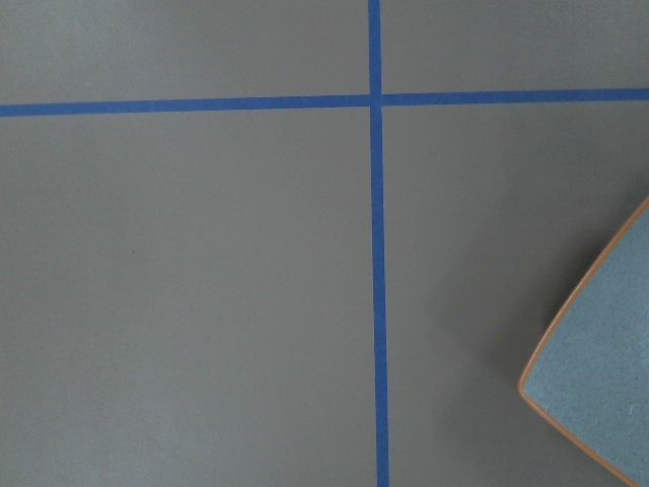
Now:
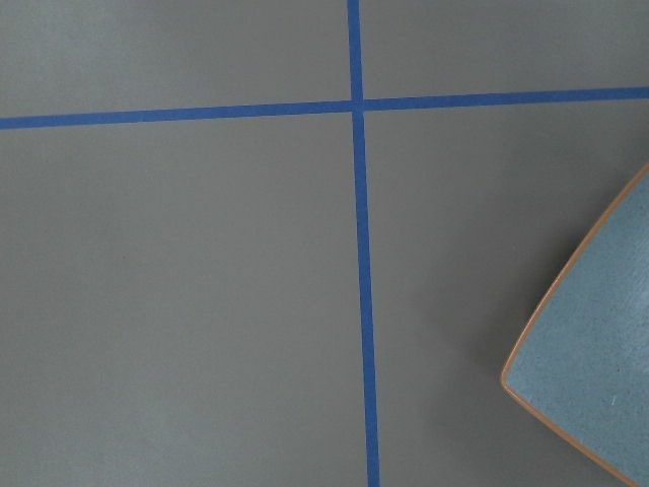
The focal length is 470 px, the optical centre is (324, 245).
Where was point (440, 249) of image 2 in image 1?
[457, 250]
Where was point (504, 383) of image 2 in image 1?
[522, 390]
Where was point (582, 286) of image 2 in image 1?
[604, 293]
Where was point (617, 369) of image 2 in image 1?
[636, 378]
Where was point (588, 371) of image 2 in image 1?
[607, 380]
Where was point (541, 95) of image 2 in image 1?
[564, 95]
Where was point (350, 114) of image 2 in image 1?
[367, 108]
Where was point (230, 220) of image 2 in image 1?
[242, 216]
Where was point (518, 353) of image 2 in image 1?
[537, 360]
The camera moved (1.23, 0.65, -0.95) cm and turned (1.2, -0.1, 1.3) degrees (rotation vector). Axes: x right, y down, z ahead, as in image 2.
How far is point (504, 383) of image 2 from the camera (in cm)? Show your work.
Same point in image 1: (522, 390)
Lens distortion: small
Without the rotation = (522, 390) rotated by (-1.2, 0.1, -1.3) degrees = (528, 396)
Shift in x = 528 - 504 = 24 px
Pixels from centre = 528 - 324 = 204 px
Depth = (focal length · move right - pixels from centre · move ahead) / shift = (470 · 1.23 - 204 · (-0.95)) / 24 = (578.1 - (-193.8)) / 24 = 771.9 / 24 = 32.2 cm
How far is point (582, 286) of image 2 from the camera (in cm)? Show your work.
Same point in image 1: (604, 293)
Lens distortion: small
Without the rotation = (604, 293) rotated by (-1.2, 0.1, -1.3) degrees = (607, 297)
Shift in x = 607 - 582 = 25 px
Pixels from centre = 607 - 324 = 283 px
Depth = (focal length · move right - pixels from centre · move ahead) / shift = (470 · 1.23 - 283 · (-0.95)) / 25 = (578.1 - (-268.85)) / 25 = 846.95 / 25 = 33.9 cm
